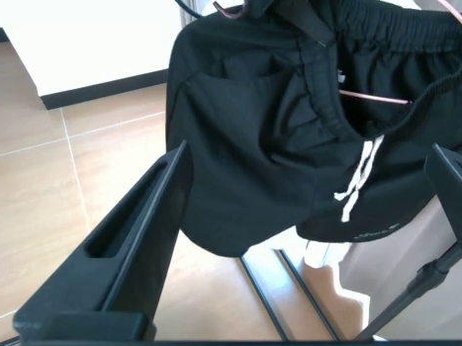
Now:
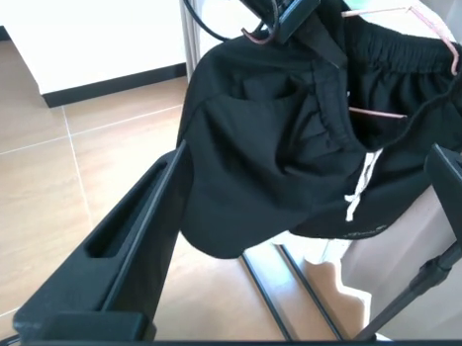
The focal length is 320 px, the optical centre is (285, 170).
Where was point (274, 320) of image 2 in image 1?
[272, 323]
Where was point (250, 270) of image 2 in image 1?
[248, 273]
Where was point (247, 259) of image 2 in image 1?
[246, 262]
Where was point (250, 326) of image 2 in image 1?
[248, 329]
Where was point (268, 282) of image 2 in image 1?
[266, 285]
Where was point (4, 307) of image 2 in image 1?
[1, 310]
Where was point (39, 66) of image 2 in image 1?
[37, 68]
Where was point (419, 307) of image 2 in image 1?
[418, 310]
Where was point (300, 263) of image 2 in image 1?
[298, 267]
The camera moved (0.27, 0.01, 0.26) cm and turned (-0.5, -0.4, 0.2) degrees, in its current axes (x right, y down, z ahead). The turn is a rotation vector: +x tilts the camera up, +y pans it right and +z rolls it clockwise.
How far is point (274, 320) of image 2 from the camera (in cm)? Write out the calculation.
In image 1: (272, 323)
Lens distortion: small
Without the rotation = (272, 323) rotated by (0.5, 0.4, -0.2) degrees = (275, 320)
Parallax in x = 275 − 274 = 1 px, too small to triangulate
Depth by eye ≈ 119.1 cm
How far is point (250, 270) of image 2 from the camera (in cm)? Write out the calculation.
In image 1: (248, 273)
Lens distortion: small
Without the rotation = (248, 273) rotated by (0.5, 0.4, -0.2) degrees = (251, 270)
Parallax in x = 251 − 250 = 1 px, too small to triangulate
Depth by eye ≈ 128.4 cm
